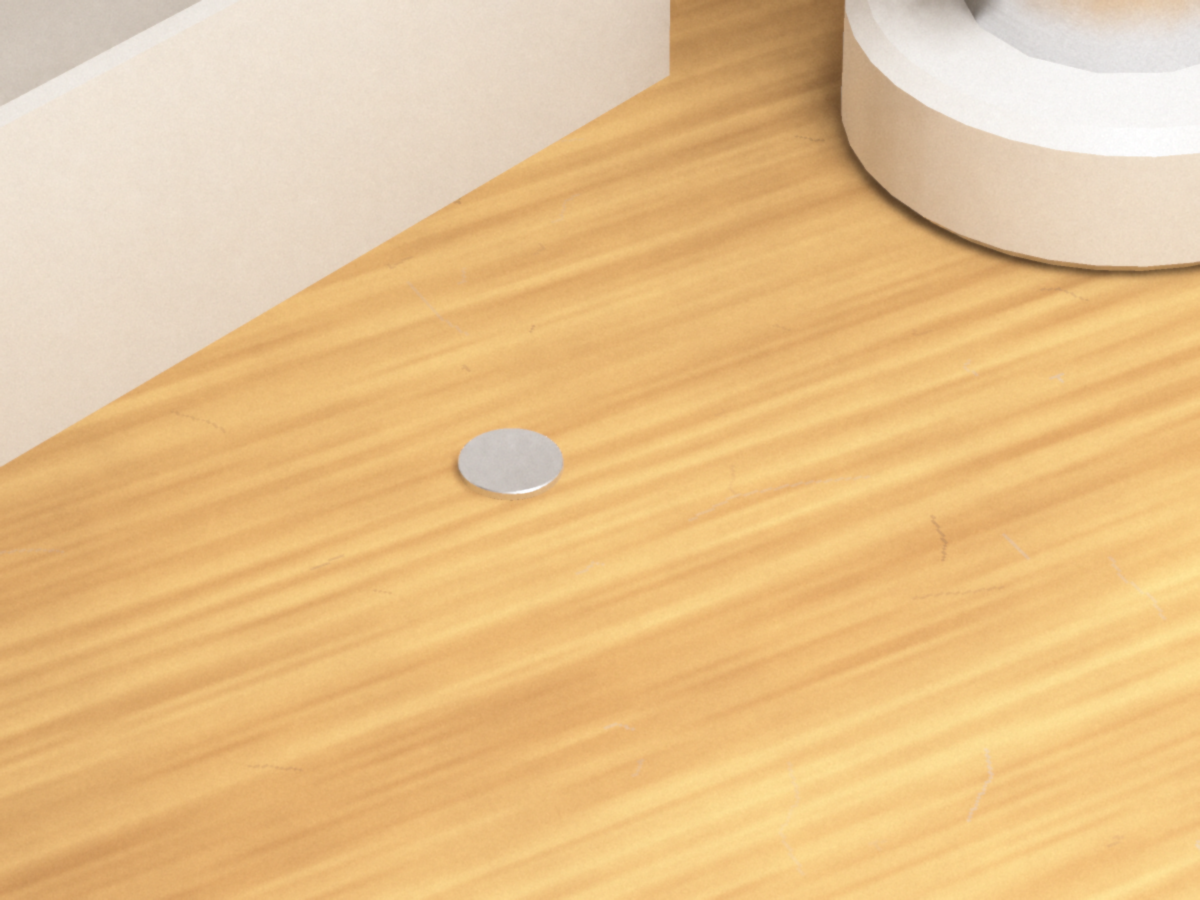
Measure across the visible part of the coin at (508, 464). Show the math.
Actual size ≈ 2.0 cm
Endpoints: (458, 464), (563, 464)
Size in pixels = 563 − 458 = 105 px
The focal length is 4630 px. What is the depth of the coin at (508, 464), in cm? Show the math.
Distance from the camera = focal length × actual size / size in pixels = 4630 × 2.0 / 105 = 88.2 cm
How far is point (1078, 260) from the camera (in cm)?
94.0
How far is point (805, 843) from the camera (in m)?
0.810
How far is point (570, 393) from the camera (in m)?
0.913
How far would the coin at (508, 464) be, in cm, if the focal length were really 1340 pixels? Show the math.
Distance from the camera = focal length × actual size / size in pixels = 1340 × 2.0 / 105 = 25.5 cm
